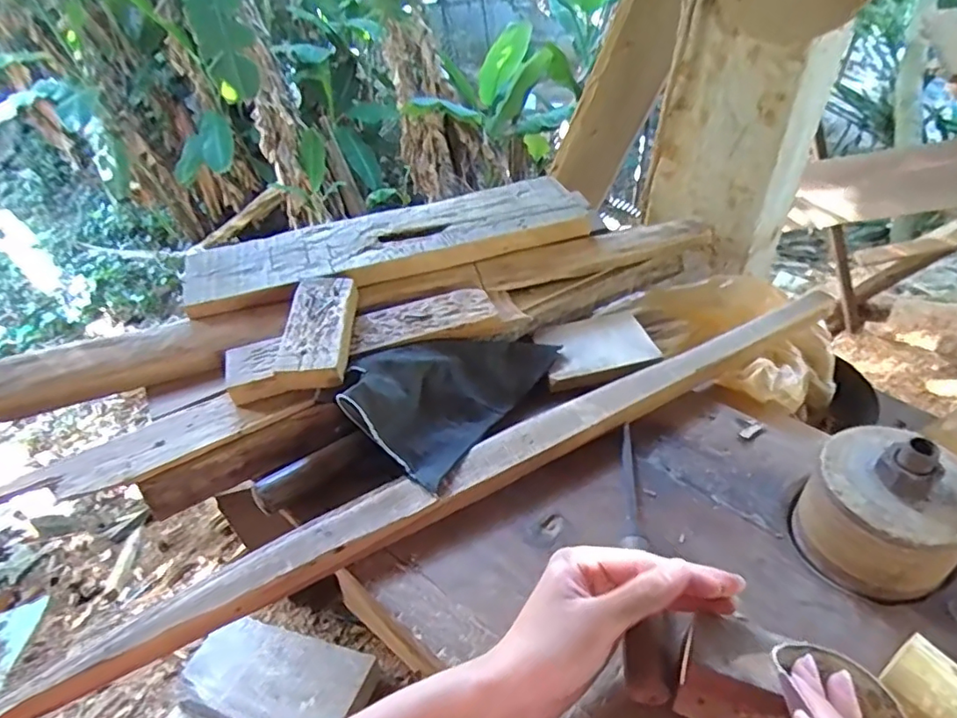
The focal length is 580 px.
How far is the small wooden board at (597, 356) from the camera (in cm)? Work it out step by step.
Edge pixels: (547, 377), (662, 354)
Real span ≈ 12.6 cm
Span in pixels = √((662 - 547)² + (377 - 354)²) = 117 px
Depth = focal length · real span / span in pixels = 580 · 12.6 / 117 = 62.5 cm
